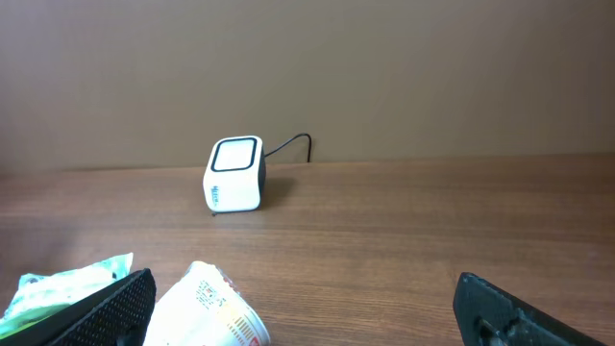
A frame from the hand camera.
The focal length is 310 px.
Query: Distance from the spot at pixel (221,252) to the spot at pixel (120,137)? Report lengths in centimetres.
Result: 46.4 centimeters
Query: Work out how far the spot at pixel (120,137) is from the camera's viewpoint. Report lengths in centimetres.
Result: 70.6 centimeters
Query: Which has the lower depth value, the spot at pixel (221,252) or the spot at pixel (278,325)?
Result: the spot at pixel (278,325)
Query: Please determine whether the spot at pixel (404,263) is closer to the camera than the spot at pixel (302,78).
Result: yes
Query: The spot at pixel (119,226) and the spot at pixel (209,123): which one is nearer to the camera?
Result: the spot at pixel (119,226)
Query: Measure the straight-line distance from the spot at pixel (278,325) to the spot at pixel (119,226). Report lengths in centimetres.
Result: 34.9 centimeters
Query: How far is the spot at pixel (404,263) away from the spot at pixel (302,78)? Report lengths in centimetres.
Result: 36.9 centimeters
